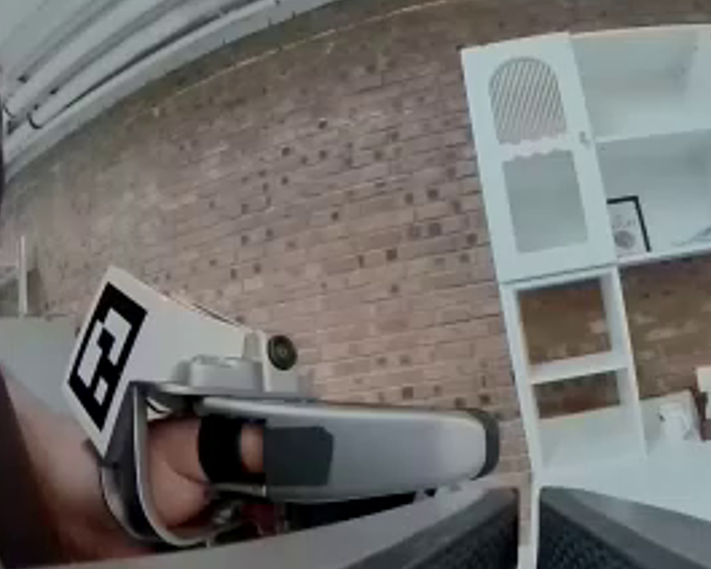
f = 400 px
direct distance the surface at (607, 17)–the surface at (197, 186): 175.7 centimetres
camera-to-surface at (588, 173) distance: 85.1 centimetres
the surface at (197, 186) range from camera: 182.3 centimetres
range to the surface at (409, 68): 143.0 centimetres
